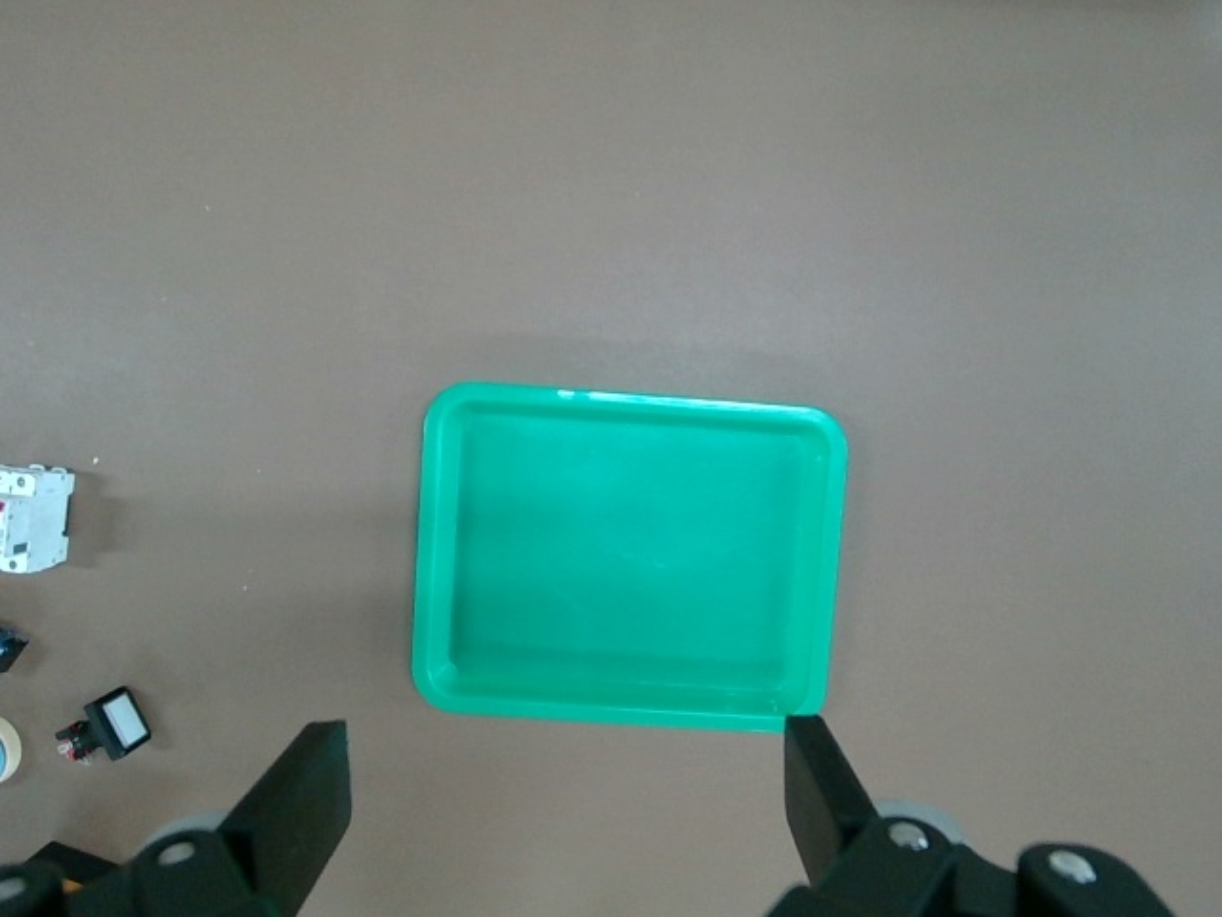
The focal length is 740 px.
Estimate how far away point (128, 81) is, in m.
0.577
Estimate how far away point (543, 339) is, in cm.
59.5
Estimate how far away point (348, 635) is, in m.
0.609
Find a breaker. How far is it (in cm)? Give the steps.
Position in the image: (35, 522)
Edges: (37, 465), (37, 572)
Size in pixels = 572 - 465 = 107 px
Actual size: about 8.3 cm
Distance from the camera = focal length * actual size / size in pixels = 740 * 8.3 / 107 = 57.4 cm
